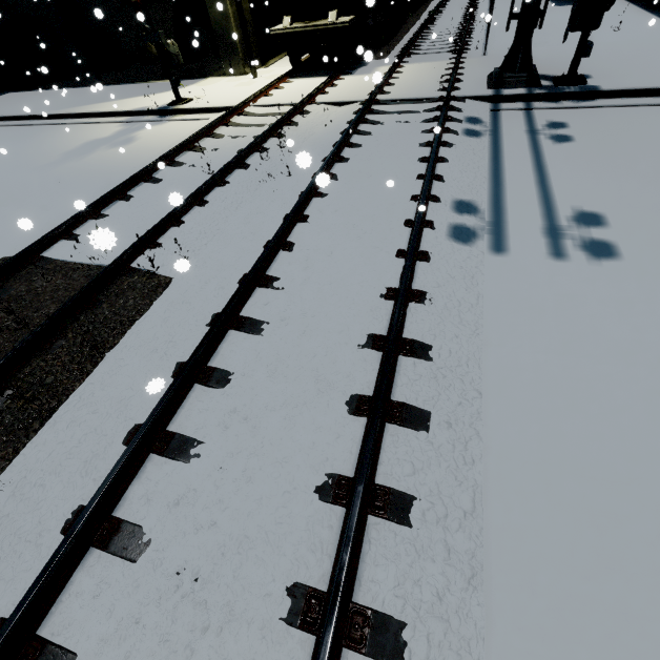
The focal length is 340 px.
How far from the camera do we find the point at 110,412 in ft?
11.7

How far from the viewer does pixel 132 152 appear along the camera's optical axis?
9.89m

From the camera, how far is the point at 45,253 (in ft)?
20.2

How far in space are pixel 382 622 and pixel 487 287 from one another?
12.4 feet

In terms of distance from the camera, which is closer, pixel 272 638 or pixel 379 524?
pixel 272 638

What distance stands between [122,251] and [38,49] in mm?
19090

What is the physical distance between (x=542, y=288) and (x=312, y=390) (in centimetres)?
326

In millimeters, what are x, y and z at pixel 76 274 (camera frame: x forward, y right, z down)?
(5650, -4257, -926)

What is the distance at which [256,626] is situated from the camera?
2.26 meters

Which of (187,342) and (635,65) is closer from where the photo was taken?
(187,342)

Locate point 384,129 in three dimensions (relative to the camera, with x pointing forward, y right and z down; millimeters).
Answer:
(8311, 1340, -4940)

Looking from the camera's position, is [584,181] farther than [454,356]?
Yes

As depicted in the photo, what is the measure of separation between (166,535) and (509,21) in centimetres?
1292

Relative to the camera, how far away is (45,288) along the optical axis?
215 inches

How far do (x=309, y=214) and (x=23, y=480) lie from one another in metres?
5.10

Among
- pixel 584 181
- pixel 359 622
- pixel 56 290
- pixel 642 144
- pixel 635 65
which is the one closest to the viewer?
pixel 359 622

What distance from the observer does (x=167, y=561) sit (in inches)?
102

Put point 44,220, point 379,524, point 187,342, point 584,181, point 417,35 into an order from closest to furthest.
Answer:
point 379,524
point 187,342
point 584,181
point 44,220
point 417,35

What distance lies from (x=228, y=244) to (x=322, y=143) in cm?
422

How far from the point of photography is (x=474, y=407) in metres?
3.28

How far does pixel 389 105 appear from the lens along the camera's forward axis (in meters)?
9.49

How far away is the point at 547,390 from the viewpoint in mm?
3380

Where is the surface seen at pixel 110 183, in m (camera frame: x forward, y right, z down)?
(8.39, -5.45, -3.65)
